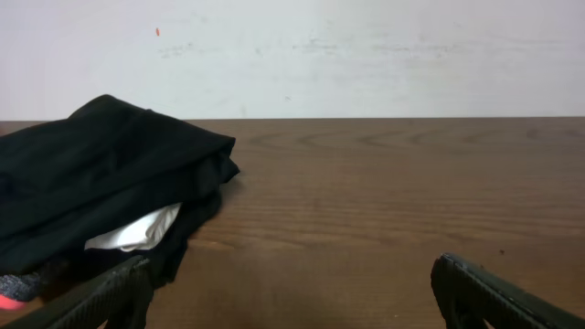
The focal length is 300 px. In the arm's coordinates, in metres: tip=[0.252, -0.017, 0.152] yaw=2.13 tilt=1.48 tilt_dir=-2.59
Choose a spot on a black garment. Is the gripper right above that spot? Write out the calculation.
Black garment: pixel (101, 165)
Going straight down, the gripper lands: below the image
Offset right in the image ~ -0.176 m
Offset up in the image ~ 0.169 m
Image right, in the arm's axes = (cos(yaw), sin(yaw)) = (cos(2.13), sin(2.13)) = (-0.531, 0.848)
Image up, in the arm's axes = (-sin(yaw), cos(yaw)) = (-0.848, -0.531)
Move = offset right * image right + offset up * image up = -0.176 * (-0.531, 0.848) + 0.169 * (-0.848, -0.531) = (-0.050, -0.239) m
Goal = tip + move = (0.252, -0.017) + (-0.050, -0.239) = (0.202, -0.256) m
Length of the move = sqrt((-0.050)**2 + (-0.239)**2) = 0.244 m
Lined up (within 0.02 m)? 0.244 >= 0.02, so no
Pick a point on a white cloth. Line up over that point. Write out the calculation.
White cloth: pixel (139, 236)
Going straight down, the gripper lands: below the image
Offset right in the image ~ -0.123 m
Offset up in the image ~ 0.114 m
Image right, in the arm's axes = (cos(yaw), sin(yaw)) = (cos(2.13), sin(2.13)) = (-0.531, 0.848)
Image up, in the arm's axes = (-sin(yaw), cos(yaw)) = (-0.848, -0.531)
Move = offset right * image right + offset up * image up = -0.123 * (-0.531, 0.848) + 0.114 * (-0.848, -0.531) = (-0.031, -0.165) m
Goal = tip + move = (0.252, -0.017) + (-0.031, -0.165) = (0.221, -0.182) m
Length of the move = sqrt((-0.031)**2 + (-0.165)**2) = 0.168 m
Already lined up (within 0.02 m)? 0.168 >= 0.02, so no
